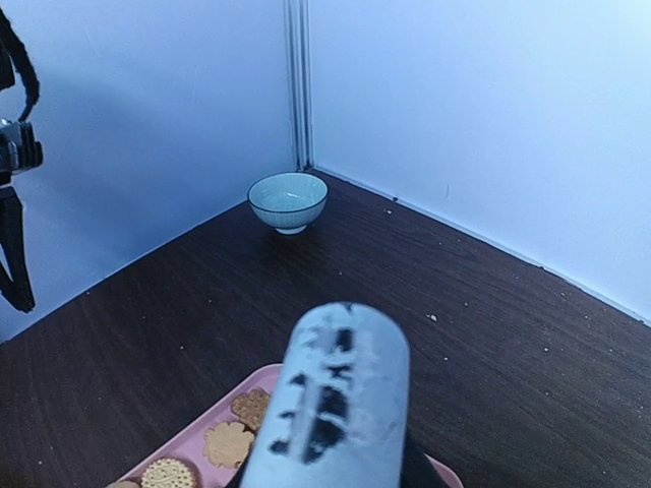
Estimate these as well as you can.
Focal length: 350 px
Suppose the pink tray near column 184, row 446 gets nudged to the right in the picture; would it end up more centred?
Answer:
Yes
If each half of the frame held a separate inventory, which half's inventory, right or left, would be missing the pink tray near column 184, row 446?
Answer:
Right
